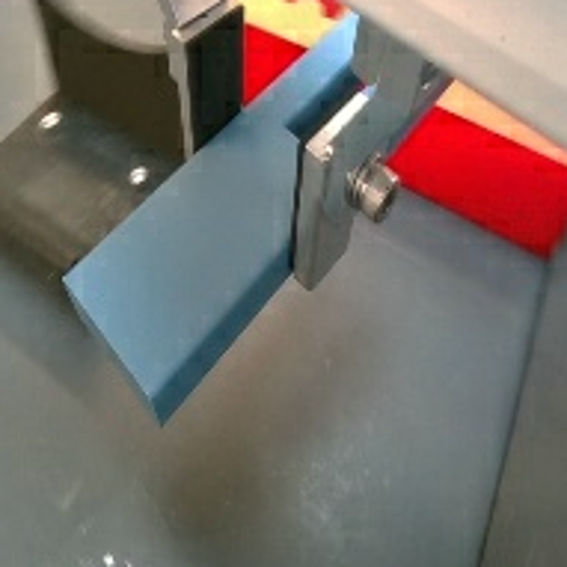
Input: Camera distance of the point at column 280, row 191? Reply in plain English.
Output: The point at column 280, row 191 is at a depth of 5.9 inches.
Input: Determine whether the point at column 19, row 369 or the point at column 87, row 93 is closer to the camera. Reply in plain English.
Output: Checking the point at column 19, row 369 against the point at column 87, row 93, the one with less depth is the point at column 19, row 369.
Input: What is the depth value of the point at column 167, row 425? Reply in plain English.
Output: In camera coordinates, the point at column 167, row 425 has a depth of 8.6 inches.
